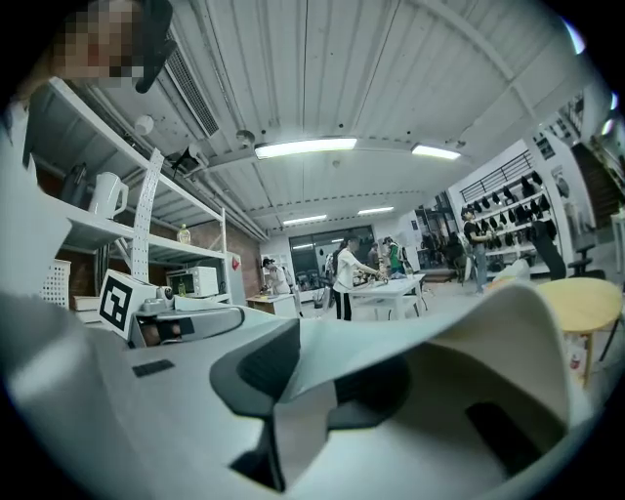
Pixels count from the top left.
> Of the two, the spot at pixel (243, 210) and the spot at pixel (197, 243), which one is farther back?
the spot at pixel (243, 210)
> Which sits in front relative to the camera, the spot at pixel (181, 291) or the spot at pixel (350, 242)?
the spot at pixel (181, 291)
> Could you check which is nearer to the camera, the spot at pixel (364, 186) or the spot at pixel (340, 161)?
the spot at pixel (340, 161)
